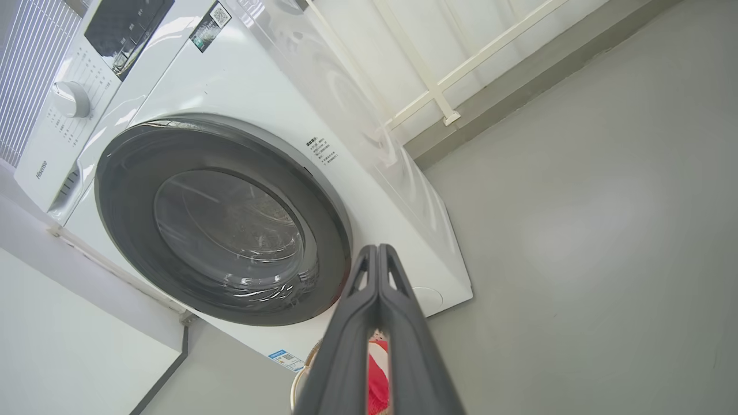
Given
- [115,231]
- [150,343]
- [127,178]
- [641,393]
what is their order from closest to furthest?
[641,393] < [127,178] < [115,231] < [150,343]

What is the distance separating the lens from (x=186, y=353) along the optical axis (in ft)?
5.585

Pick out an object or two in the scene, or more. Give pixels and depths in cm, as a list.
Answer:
- white wall panel (70, 346): 139.0 cm

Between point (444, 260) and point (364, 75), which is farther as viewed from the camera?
point (364, 75)

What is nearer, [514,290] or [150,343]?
[514,290]

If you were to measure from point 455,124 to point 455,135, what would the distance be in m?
0.072

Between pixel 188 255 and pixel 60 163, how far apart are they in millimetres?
280

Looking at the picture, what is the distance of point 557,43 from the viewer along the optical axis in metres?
1.130

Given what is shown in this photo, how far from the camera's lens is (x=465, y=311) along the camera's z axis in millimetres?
665

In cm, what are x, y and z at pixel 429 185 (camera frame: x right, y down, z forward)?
(20.2, -14.4, 92.1)

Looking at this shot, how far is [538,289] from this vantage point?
0.584 metres

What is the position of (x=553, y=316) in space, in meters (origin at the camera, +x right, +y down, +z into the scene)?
(0.353, 0.164, 0.528)

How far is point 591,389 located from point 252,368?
1111mm

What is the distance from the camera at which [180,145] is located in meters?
0.421

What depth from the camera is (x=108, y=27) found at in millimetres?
380

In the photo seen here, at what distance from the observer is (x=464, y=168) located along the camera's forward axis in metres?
1.106

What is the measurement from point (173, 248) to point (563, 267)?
0.830m

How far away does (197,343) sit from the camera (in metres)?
1.755
